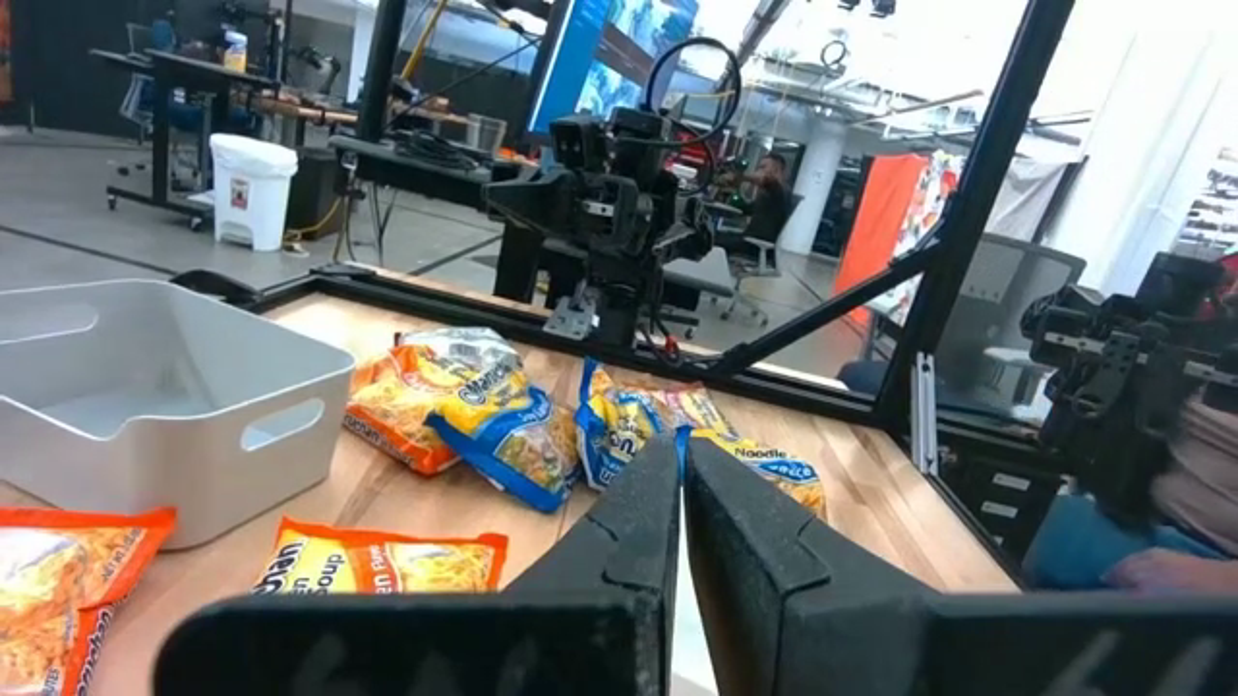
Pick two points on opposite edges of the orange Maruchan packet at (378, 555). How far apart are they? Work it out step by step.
True span ≈ 10.9 cm
Edge pixels: (273, 555), (503, 555)
Apparent span = 503 − 273 = 230 px
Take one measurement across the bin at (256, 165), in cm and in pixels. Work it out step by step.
True span ≈ 46.3 cm
Edge pixels: (215, 186), (287, 201)
Apparent span = √((287 − 215)² + (201 − 186)²) = 74 px
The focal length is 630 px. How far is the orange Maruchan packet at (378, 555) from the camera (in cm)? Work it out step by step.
Depth = focal length × true span / apparent span = 630 × 10.9 / 230 = 29.9 cm
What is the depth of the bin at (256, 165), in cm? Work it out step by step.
Depth = focal length × true span / apparent span = 630 × 46.3 / 74 = 394.2 cm
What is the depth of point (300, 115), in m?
4.632
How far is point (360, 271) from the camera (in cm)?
82.0
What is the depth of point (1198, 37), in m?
3.213
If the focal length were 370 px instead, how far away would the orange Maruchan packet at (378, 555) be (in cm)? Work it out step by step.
Depth = focal length × true span / apparent span = 370 × 10.9 / 230 = 17.5 cm
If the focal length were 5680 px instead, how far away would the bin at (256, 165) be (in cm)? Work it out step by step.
Depth = focal length × true span / apparent span = 5680 × 46.3 / 74 = 3553.8 cm
